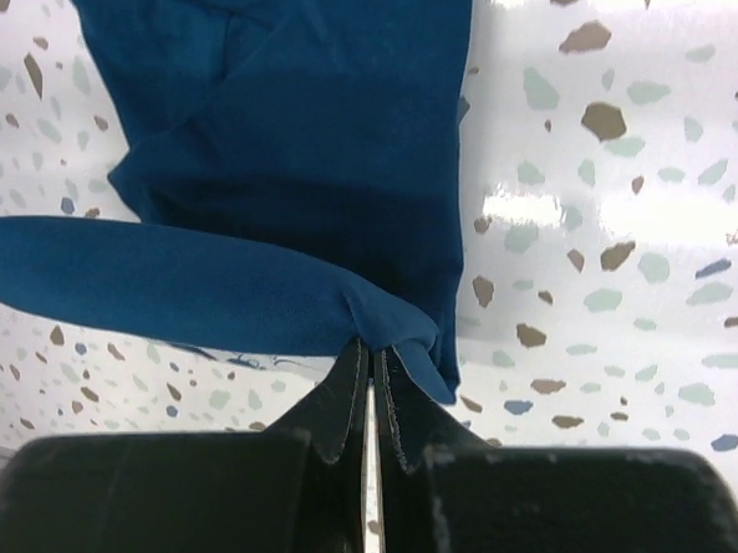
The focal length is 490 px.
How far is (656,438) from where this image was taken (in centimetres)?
29.9

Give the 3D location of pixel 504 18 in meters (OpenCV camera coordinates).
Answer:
(0.062, -0.119, 0.225)

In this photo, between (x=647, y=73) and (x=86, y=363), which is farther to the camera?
(x=86, y=363)

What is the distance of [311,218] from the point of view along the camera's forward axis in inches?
11.38

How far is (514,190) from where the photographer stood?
259 mm

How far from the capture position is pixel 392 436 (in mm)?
76

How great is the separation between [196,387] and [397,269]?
23.3 cm

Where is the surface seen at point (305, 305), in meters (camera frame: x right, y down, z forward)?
(-0.019, 0.009, 0.145)

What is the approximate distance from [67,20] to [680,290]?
0.382 m

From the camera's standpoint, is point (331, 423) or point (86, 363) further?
point (86, 363)

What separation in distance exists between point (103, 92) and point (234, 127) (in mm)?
100

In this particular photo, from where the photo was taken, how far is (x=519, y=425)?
0.328 metres

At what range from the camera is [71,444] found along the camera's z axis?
34 mm

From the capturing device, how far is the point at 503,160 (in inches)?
10.00

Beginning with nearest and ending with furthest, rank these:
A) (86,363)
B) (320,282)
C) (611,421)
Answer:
(320,282) < (611,421) < (86,363)

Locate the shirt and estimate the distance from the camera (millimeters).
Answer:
[291,133], 272 millimeters

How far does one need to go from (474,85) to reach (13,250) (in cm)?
21.4

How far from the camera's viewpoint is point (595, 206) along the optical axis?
25.0cm
